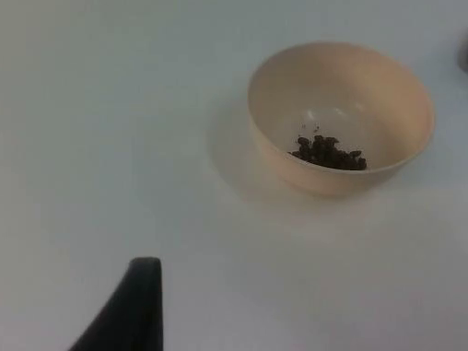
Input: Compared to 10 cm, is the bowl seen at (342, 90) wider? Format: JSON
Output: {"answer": true}
